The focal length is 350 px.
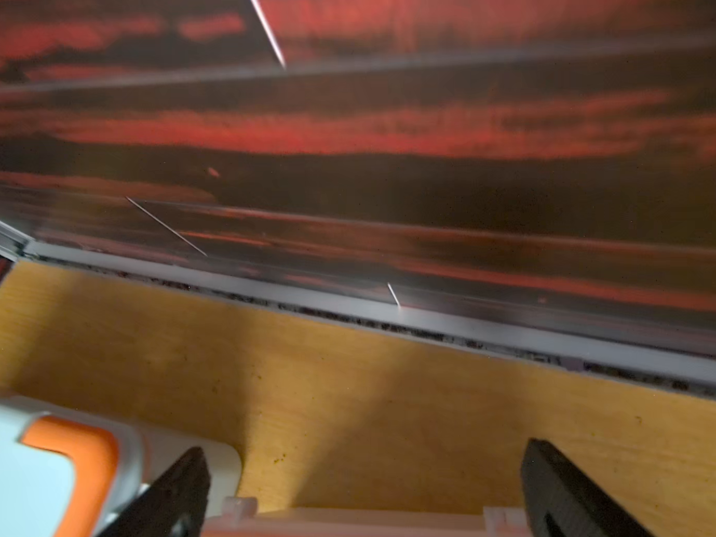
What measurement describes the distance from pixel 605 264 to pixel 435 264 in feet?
0.353

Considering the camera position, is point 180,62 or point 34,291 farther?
point 34,291

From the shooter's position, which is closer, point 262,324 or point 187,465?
point 187,465

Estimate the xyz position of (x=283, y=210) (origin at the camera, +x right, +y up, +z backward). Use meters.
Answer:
(-0.055, 0.040, -0.258)

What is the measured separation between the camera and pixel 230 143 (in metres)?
0.202

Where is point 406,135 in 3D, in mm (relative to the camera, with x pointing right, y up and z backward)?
(23, 58, -164)

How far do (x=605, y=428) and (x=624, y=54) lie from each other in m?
0.273

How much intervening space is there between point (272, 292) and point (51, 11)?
305mm

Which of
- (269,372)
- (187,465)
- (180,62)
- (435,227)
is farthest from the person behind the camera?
(269,372)

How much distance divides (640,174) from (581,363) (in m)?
0.207

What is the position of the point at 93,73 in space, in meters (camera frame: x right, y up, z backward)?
(-0.138, 0.095, -0.182)

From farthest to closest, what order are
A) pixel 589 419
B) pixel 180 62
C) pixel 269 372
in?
1. pixel 269 372
2. pixel 589 419
3. pixel 180 62

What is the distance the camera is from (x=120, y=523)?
0.237 ft

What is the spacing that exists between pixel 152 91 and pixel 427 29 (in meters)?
0.146

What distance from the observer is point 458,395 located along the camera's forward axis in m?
0.318

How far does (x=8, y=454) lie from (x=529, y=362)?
1.274 feet

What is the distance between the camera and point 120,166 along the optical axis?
10.46 inches

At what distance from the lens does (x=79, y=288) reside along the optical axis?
51.6cm

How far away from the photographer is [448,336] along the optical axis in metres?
0.344

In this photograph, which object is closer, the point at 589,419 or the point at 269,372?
the point at 589,419

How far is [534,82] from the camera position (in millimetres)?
127

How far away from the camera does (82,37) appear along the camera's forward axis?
16.2cm

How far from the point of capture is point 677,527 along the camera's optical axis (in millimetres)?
244
